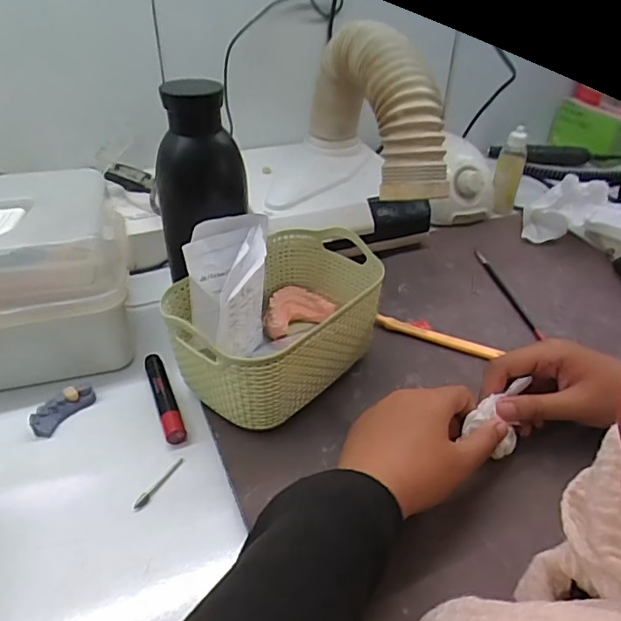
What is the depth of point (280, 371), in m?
0.39
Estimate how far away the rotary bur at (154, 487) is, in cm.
35.7
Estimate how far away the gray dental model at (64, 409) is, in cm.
40.0
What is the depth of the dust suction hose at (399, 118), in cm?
51.4
